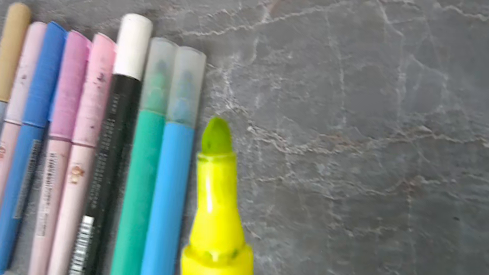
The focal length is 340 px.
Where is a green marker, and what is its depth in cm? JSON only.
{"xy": [149, 128], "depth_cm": 16.7}
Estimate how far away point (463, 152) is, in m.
0.135
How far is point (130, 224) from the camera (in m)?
0.162
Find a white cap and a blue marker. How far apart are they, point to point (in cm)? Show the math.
White cap: at (136, 25), depth ≈ 17.9 cm
Blue marker: at (51, 52), depth ≈ 19.8 cm
Difference in the image plane ≈ 5.4 cm
Depth difference = 19.8 - 17.9 = 1.9 cm
Distance = √(difference in the image plane² + depth difference²) = √(5.4² + 1.9²) = 5.7 cm
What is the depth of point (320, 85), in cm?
15.7
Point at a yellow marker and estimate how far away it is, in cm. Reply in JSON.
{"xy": [217, 255], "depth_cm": 7.2}
